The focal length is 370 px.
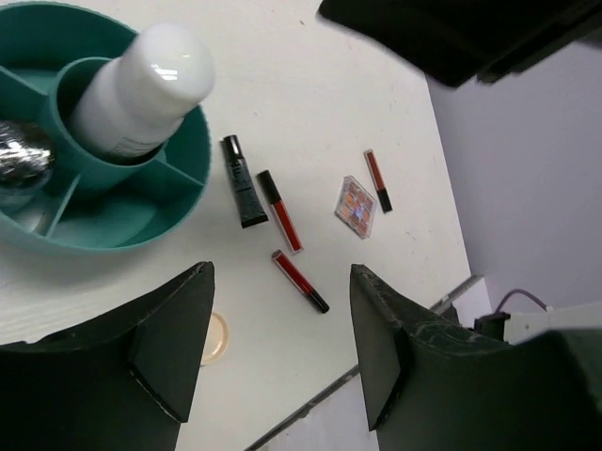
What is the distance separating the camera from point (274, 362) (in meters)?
0.400

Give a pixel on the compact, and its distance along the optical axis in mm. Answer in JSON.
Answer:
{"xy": [214, 338], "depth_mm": 342}

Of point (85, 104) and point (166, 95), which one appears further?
point (85, 104)

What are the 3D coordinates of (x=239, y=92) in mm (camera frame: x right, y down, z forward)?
(-62, -156, 421)

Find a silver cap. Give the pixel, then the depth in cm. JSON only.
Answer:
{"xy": [19, 162], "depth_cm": 16.7}

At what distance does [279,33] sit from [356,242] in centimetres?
30.3

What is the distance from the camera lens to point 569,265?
73.3 centimetres

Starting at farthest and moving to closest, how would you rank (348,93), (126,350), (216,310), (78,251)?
(348,93) > (216,310) > (78,251) > (126,350)

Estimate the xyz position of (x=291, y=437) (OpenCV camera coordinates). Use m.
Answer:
(-0.003, 0.225, 0.396)

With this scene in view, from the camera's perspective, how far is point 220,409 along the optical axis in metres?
0.348

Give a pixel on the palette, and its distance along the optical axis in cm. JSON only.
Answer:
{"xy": [356, 206], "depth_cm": 53.9}

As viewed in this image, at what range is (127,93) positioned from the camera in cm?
15.8

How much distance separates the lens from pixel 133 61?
0.150 m

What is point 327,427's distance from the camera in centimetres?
43.6

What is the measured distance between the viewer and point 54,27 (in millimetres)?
222

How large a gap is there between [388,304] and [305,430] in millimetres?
376

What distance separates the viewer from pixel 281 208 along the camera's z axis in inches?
16.86

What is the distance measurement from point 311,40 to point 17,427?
56.9cm

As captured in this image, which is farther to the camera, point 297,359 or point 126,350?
point 297,359

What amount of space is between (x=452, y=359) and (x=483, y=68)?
17.0cm
